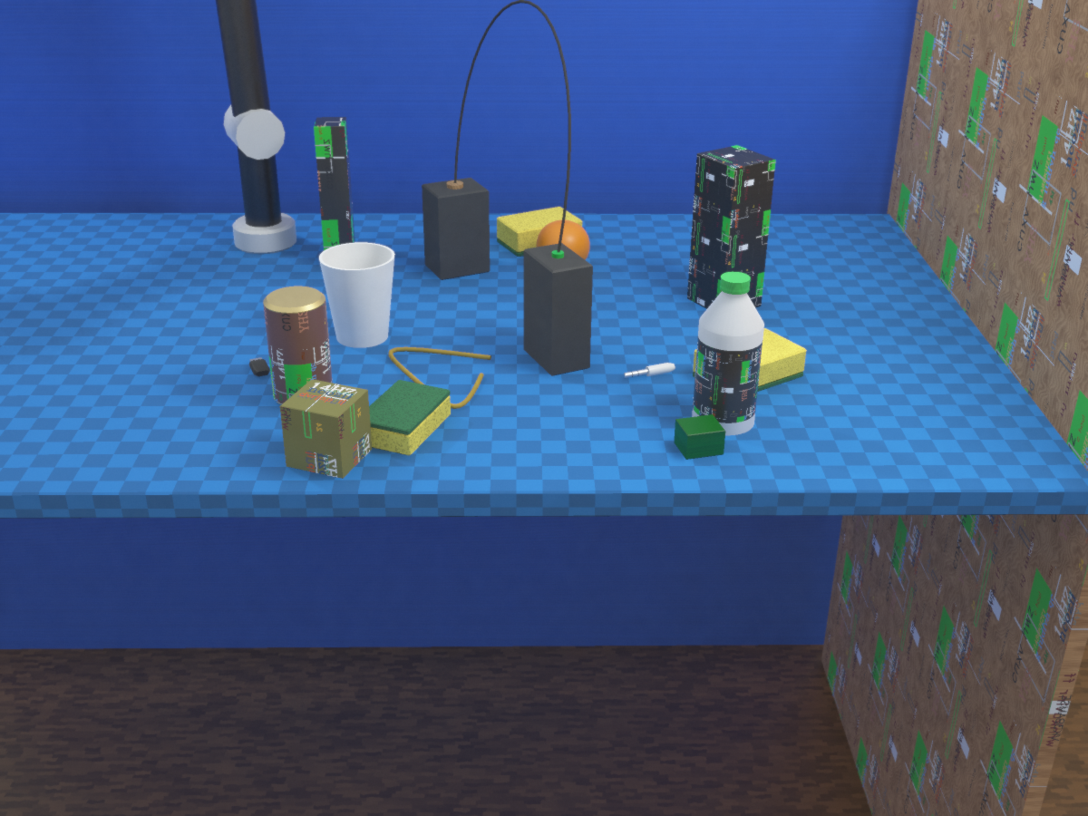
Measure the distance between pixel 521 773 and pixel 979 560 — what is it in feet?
2.999

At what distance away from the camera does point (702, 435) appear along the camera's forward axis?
1.269 meters

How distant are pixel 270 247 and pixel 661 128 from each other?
62.9 cm

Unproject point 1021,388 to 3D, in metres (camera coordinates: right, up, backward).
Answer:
(0.548, 0.022, -1.425)

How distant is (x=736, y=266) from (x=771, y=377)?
211 mm

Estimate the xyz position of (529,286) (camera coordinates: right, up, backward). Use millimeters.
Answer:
(-17, 141, -1446)

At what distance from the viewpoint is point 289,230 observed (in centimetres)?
177.7

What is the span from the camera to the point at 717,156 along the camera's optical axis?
1.537 meters

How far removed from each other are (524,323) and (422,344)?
131mm

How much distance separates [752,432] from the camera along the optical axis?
1.329 metres

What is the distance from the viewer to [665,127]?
75.95 inches

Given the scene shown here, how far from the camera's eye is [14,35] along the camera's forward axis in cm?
184.5

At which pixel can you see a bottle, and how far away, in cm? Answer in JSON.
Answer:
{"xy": [729, 357], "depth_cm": 128.0}

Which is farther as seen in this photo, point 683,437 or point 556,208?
point 556,208

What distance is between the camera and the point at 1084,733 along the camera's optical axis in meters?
2.212

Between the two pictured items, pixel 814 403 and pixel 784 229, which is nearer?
pixel 814 403

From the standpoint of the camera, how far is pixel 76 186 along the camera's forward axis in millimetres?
1957

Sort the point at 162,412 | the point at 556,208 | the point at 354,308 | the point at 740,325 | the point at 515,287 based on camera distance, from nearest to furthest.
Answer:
the point at 740,325, the point at 162,412, the point at 354,308, the point at 515,287, the point at 556,208
